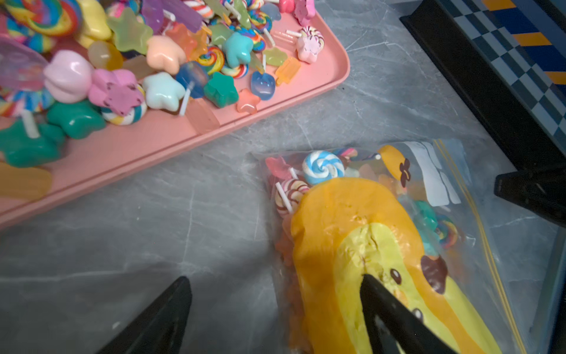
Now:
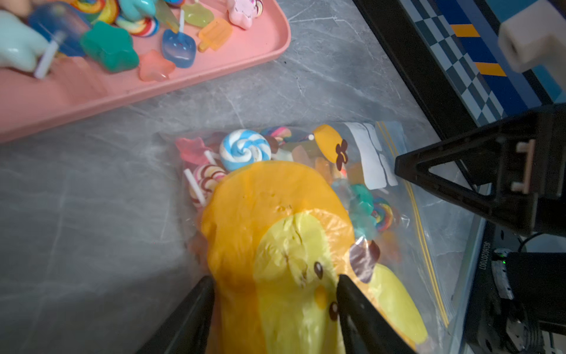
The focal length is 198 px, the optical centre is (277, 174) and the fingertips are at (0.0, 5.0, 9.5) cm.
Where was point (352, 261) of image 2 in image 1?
[425, 272]
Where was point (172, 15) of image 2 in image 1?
[258, 59]
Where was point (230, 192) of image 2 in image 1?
[314, 202]
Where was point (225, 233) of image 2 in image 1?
[311, 235]
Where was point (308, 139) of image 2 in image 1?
[374, 158]
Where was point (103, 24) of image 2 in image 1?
[218, 74]
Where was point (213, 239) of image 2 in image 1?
[300, 240]
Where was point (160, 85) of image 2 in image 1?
[254, 116]
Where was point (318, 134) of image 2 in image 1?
[384, 154]
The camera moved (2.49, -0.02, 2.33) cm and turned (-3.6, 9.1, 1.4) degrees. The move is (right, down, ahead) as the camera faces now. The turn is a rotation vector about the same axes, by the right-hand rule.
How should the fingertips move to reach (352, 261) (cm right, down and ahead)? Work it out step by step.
Same point in image 1: (425, 272)
Lens distortion: small
Without the rotation = (425, 272) rotated by (3.6, -9.1, -1.4) degrees = (380, 246)
Parallax in x = 380 - 352 = 28 px
Pixels from centre = 380 - 277 = 103 px
Depth = (focal length * move right - pixels from centre * move ahead) / parallax = (198 * 2.49 - 103 * 2.33) / 28 = (493.02 - 239.99) / 28 = 253.03 / 28 = 9.0 cm
Right of the camera ≈ 3.5 cm
Down from the camera ≈ 3.8 cm
From the fingertips = (right, down, depth) - fingertips = (3.5, 3.8, 9.0) - (0.0, 5.0, 9.5) = (3.5, -1.2, -0.5) cm
Between the fingers? maybe
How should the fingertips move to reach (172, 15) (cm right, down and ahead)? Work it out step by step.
Same point in image 1: (258, 59)
Lens distortion: small
Without the rotation = (258, 59) rotated by (3.6, -9.1, -1.4) degrees = (221, 39)
Parallax in x = 221 - 172 = 49 px
Pixels from centre = 221 - 277 = -56 px
Depth = (focal length * move right - pixels from centre * move ahead) / parallax = (198 * 2.49 - (-56) * 2.33) / 49 = (493.02 - (-130.48)) / 49 = 623.5 / 49 = 12.7 cm
Right of the camera ≈ -6.7 cm
Down from the camera ≈ -9.5 cm
From the fingertips = (right, down, depth) - fingertips = (-6.7, -9.5, 12.7) - (0.0, 5.0, 9.5) = (-6.7, -14.5, 3.2) cm
Between the fingers? no
